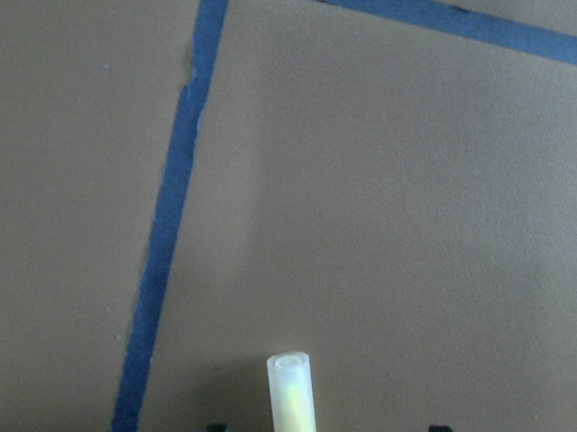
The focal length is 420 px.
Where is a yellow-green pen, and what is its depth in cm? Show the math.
Location: (288, 391)
Edges: (270, 395), (312, 391)
Size in pixels = sqrt((312 - 270)^2 + (395 - 391)^2) = 42 px
Actual size ≈ 1.6 cm
Depth = focal length * actual size / size in pixels = 420 * 1.6 / 42 = 16.0 cm
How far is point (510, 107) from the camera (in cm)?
15.9
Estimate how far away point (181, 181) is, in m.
0.155
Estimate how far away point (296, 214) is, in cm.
15.8
